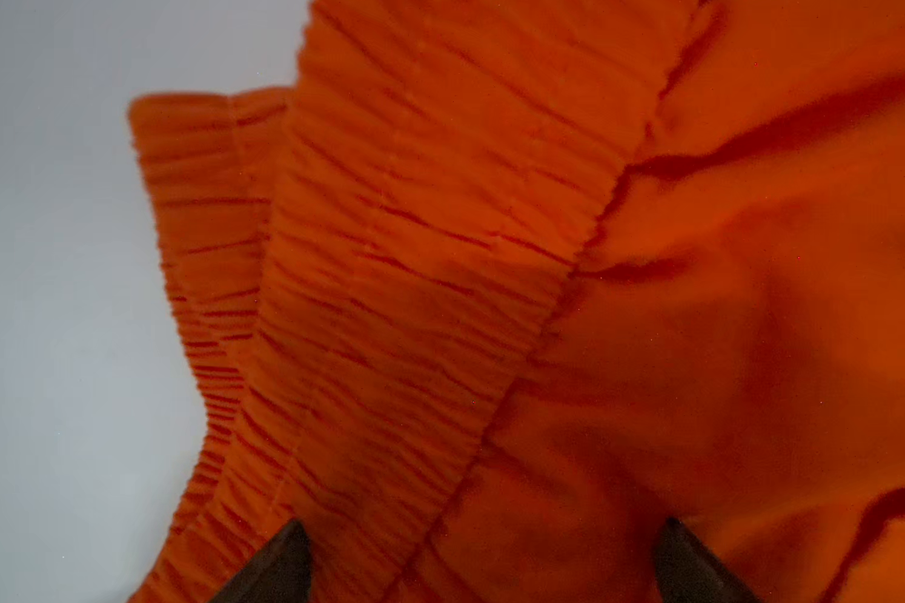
Report the horizontal and vertical correction that brings the gripper in line with the gathered waistband located at 401,235.
(a) 1 cm left, 6 cm up (b) 1 cm left, 6 cm down
(a) 1 cm left, 6 cm up
I need the approach-axis distance from the fingertips to the gathered waistband located at 401,235.
(a) 2 cm (b) 1 cm (c) 4 cm
(a) 2 cm
